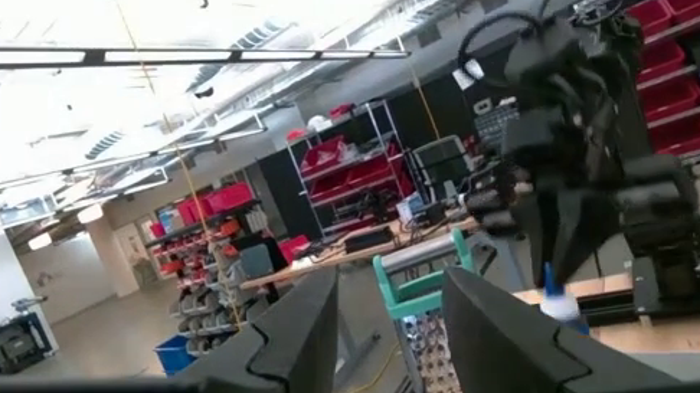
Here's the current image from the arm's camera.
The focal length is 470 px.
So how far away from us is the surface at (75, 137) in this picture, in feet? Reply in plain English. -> In camera coordinates, the surface at (75, 137) has a depth of 15.8 ft.
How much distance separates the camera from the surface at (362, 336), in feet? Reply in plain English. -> The surface at (362, 336) appears at a camera distance of 11.0 ft.
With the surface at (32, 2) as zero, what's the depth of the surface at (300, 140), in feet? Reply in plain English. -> The depth offset of the surface at (300, 140) relative to the surface at (32, 2) is 6.5 ft.
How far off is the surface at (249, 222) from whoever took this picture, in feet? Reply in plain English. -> By my estimate, the surface at (249, 222) is 10.2 ft from the camera.
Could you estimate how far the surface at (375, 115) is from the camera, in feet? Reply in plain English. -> The distance between the lens and the surface at (375, 115) is 16.0 ft.
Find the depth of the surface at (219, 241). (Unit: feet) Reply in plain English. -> The estimated depth of the surface at (219, 241) from the camera is 9.8 ft.
